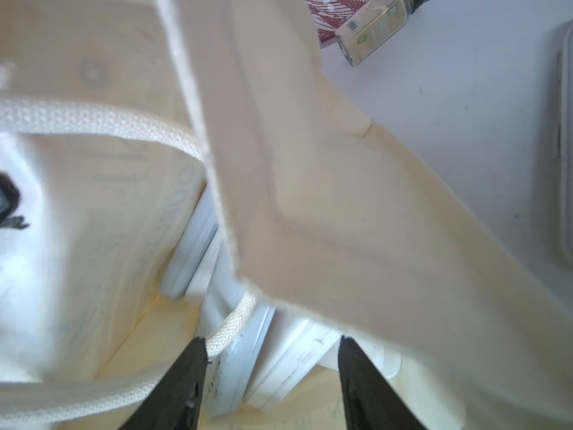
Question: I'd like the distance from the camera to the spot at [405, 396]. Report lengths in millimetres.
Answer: The spot at [405, 396] sits 191 millimetres from the camera.

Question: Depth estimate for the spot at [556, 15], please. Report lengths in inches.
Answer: The camera is separated from the spot at [556, 15] by 10.0 inches.

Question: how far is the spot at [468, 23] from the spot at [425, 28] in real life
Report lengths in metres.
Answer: The actual distance between the spot at [425, 28] and the spot at [468, 23] is close to 0.047 metres.

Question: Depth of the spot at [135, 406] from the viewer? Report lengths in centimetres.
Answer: The estimated depth of the spot at [135, 406] from the camera is 16.9 centimetres.

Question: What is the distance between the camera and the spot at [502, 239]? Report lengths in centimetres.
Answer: In this image, the depth of the spot at [502, 239] is roughly 22.7 centimetres.

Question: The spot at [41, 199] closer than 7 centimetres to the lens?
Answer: No

